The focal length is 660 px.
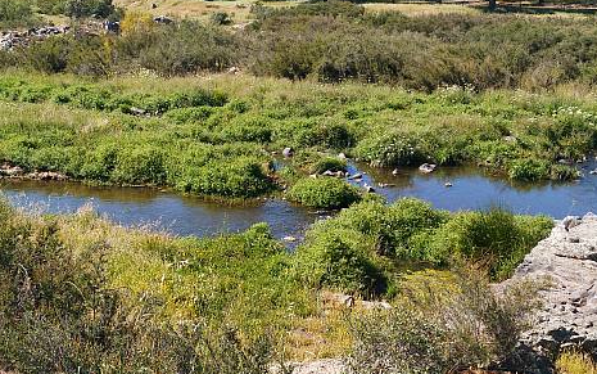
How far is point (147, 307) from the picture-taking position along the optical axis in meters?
7.68

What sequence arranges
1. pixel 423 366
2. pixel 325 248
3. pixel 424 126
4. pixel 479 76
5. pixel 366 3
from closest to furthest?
pixel 423 366, pixel 325 248, pixel 424 126, pixel 479 76, pixel 366 3

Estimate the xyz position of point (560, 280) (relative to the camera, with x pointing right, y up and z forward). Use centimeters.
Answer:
(442, -157, 1171)

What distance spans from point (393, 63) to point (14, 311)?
92.1 ft

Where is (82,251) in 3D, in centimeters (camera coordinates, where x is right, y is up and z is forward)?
(-354, -105, 1076)

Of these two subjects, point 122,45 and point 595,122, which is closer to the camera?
point 595,122

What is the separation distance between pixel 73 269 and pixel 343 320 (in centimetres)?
385

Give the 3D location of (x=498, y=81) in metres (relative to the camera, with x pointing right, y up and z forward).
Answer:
(9.55, 5.05, 32.23)

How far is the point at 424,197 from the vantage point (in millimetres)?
20004

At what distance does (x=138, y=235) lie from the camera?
1422 cm

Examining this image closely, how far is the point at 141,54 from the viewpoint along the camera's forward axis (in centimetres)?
3825

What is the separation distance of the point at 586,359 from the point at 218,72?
30.3 metres

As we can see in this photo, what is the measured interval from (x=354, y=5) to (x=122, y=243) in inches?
1967

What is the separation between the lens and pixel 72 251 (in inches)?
415

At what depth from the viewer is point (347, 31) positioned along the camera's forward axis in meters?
42.5

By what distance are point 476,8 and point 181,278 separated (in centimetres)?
5548

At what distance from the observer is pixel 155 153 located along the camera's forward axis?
71.4ft

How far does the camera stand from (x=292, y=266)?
13.2 meters

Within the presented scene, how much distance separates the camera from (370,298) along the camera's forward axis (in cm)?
1243

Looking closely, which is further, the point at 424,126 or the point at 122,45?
the point at 122,45

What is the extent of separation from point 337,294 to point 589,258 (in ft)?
15.2

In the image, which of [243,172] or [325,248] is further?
[243,172]

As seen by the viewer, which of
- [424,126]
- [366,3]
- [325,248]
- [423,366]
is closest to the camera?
[423,366]
